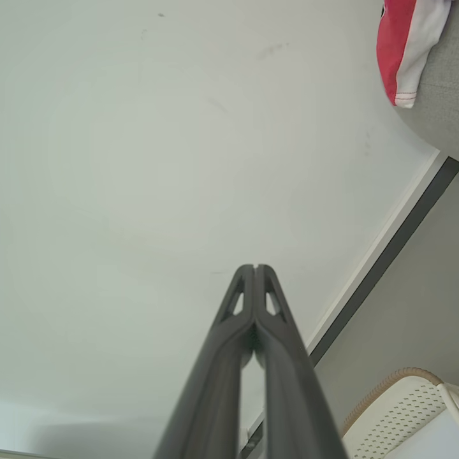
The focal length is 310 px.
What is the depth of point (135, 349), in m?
0.778
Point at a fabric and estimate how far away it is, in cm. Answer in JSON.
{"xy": [414, 18], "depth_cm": 23.8}
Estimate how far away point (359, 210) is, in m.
0.634
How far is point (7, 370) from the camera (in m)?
0.773
